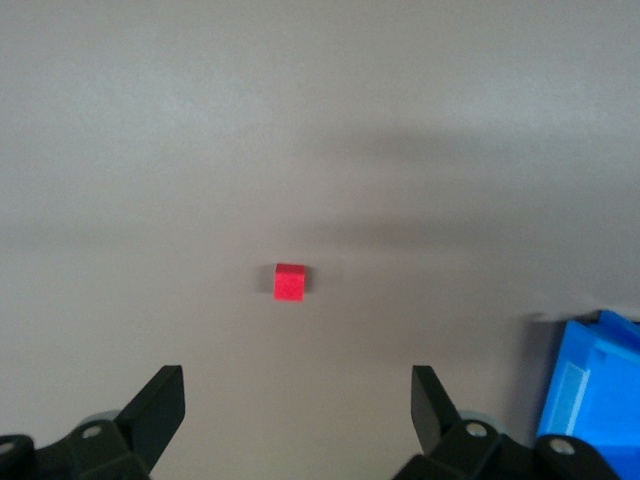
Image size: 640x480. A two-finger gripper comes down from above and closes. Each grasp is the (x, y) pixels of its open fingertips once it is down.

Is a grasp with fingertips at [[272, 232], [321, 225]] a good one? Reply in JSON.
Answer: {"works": false, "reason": "misses"}

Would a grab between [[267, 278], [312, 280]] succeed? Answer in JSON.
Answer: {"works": true}

